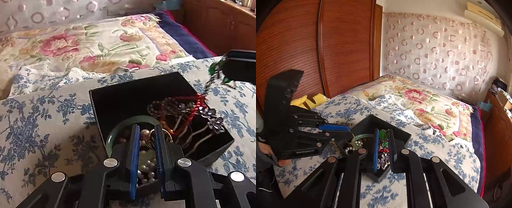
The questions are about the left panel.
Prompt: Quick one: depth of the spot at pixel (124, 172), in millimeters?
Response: 81 millimeters

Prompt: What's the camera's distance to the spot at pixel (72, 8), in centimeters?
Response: 165.1 centimeters

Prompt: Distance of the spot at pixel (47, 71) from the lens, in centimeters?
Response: 76.6 centimeters

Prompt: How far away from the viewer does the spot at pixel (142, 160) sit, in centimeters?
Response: 16.7 centimeters

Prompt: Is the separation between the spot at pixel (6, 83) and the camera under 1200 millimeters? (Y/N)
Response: Y

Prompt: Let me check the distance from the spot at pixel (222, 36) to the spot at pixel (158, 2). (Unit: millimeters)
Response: 1064 millimeters

